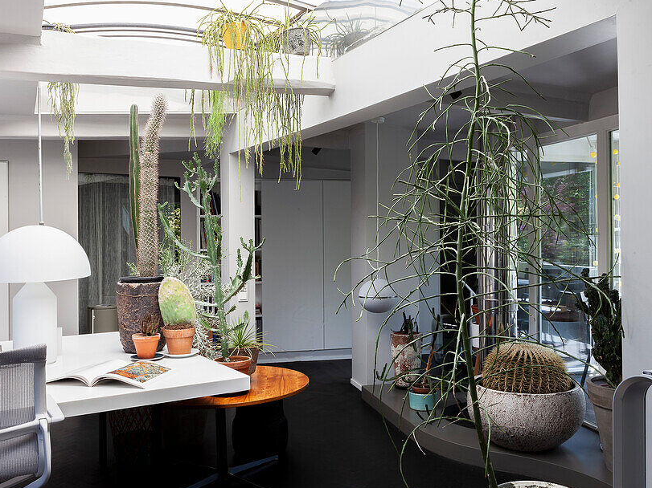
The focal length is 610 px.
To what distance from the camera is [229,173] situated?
20.5 feet

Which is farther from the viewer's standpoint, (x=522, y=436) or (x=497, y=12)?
(x=522, y=436)

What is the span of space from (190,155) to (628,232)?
668 centimetres

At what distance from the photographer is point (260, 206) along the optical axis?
7119 millimetres

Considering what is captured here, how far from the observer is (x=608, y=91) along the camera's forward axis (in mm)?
4276

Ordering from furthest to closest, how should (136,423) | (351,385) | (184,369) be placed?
1. (351,385)
2. (136,423)
3. (184,369)

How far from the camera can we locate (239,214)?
6060 millimetres

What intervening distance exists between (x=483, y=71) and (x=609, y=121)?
5.60ft

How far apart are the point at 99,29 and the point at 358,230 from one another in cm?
263

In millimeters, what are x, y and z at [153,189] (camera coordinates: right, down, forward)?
(-1010, -322, 3622)

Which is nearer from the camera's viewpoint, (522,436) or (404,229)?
(404,229)

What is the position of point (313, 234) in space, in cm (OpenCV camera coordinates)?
(-15, -10, 704)

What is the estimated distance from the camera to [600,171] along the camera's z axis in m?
4.29

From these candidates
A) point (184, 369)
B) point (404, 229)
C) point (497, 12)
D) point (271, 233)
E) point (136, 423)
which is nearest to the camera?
point (404, 229)

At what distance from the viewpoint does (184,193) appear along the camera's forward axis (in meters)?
8.05

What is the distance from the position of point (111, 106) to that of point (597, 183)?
13.4ft

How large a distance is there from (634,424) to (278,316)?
571 cm

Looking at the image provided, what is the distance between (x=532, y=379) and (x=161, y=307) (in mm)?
2168

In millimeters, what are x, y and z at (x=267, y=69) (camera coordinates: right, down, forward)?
(-357, -1069, 3760)

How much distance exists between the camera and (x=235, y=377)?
2.80 m

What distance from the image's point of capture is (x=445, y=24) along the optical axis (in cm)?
295

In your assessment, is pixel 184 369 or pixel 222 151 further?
pixel 222 151

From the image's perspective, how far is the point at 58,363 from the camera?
313cm
